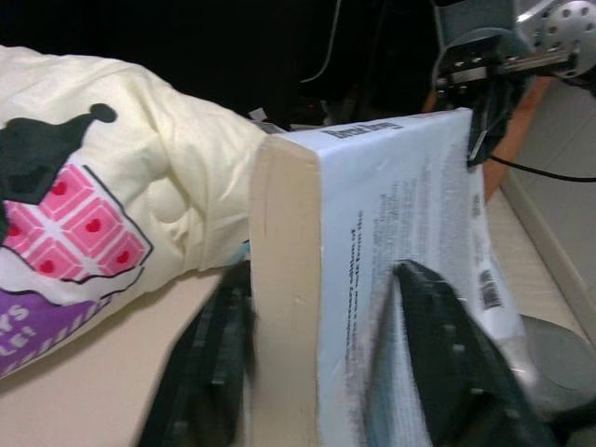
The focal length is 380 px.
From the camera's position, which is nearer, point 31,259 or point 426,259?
point 426,259

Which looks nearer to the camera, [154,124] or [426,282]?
[426,282]

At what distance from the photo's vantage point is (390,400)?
4.35 inches

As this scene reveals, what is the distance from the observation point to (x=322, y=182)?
70 mm

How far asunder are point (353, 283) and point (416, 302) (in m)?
0.019

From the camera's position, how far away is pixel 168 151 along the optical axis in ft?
0.914

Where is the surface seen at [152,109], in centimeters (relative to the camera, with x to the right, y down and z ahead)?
(-11.1, -8.5, 28.8)

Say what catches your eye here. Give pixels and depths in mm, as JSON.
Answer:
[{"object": "book", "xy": [372, 234], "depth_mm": 95}]

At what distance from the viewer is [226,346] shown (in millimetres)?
70

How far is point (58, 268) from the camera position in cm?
22.5

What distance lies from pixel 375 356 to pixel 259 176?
6.0cm

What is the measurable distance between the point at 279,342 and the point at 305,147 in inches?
1.60

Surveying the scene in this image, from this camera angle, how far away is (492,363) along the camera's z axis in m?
0.071

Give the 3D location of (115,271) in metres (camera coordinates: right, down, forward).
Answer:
(-0.122, 0.034, 0.254)

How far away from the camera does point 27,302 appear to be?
0.704 feet

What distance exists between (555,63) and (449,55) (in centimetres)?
6.4

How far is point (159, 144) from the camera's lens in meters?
0.276

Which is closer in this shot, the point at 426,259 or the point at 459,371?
the point at 459,371
